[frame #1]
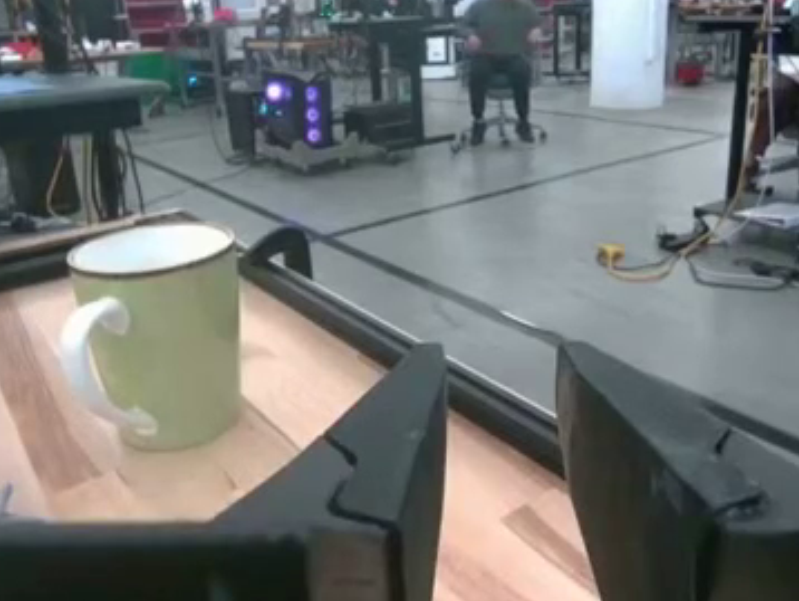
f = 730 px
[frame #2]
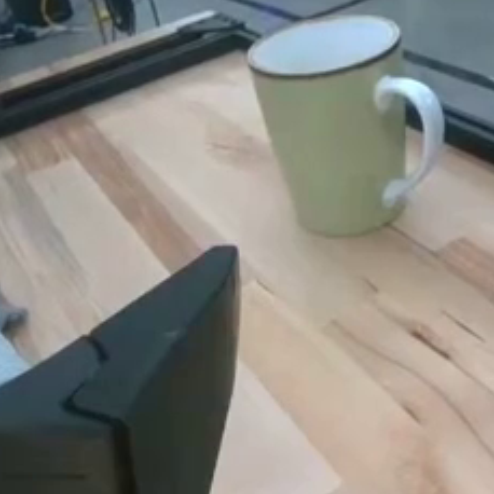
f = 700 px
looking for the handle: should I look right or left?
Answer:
Right
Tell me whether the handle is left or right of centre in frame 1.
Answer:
Left
